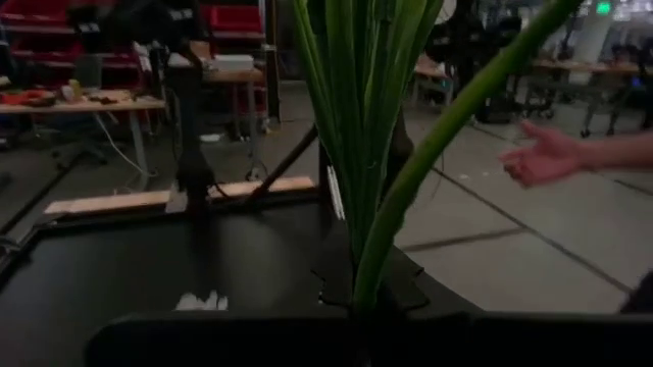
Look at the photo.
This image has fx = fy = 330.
Prompt: The spot at pixel (96, 139) — depth (meters)?
Response: 3.56

Prompt: how far away is the spot at pixel (93, 66) from the camera in this shot
Report lengths in meters.
Response: 3.09

Prompt: Range to the spot at pixel (630, 55) (meters)?
Response: 4.53

Prompt: Find out if the spot at pixel (439, 318) is farther than 0.11 metres from the camera
Response: no

